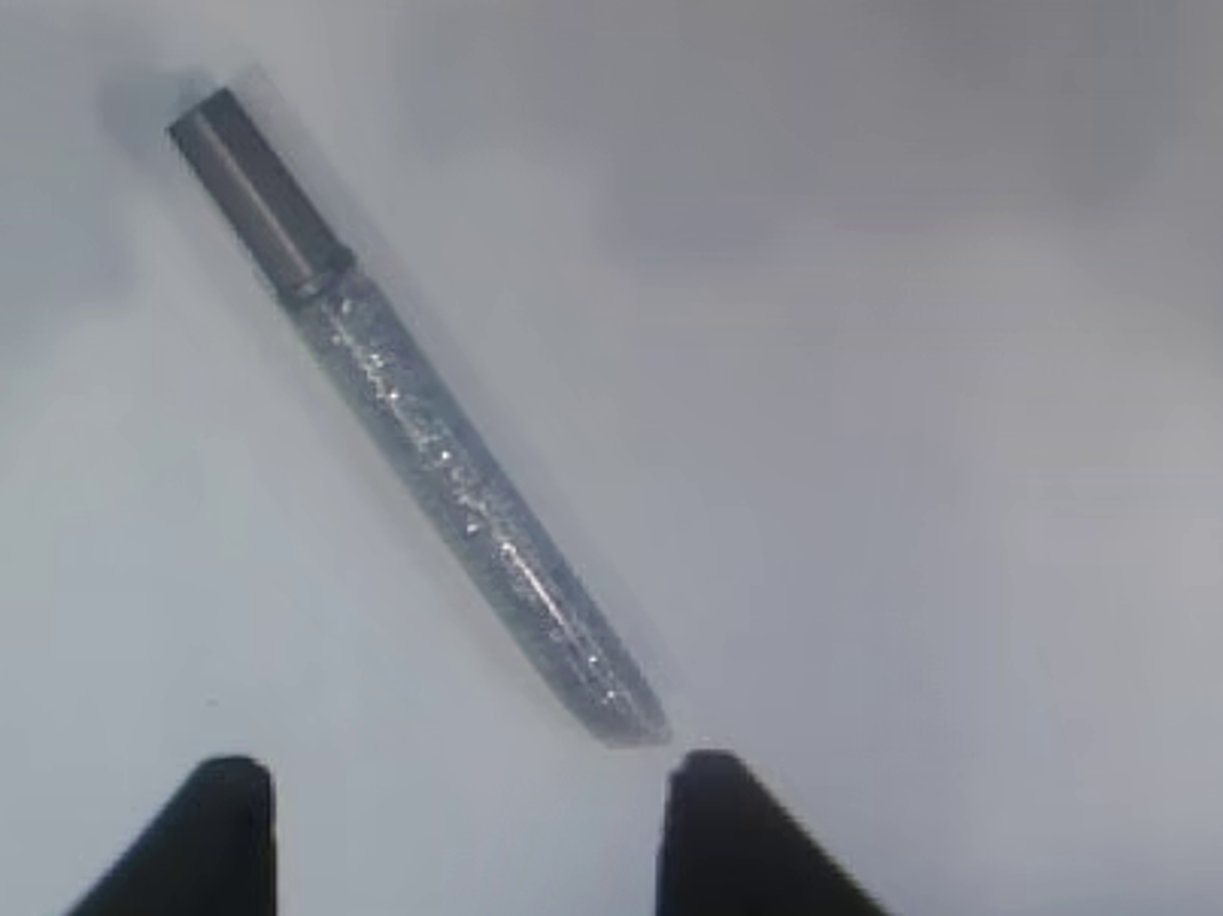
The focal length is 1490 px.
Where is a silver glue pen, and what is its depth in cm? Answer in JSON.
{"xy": [420, 426], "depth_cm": 23.6}
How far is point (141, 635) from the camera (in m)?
0.243
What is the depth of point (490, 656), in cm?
25.8
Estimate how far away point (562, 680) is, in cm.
25.1
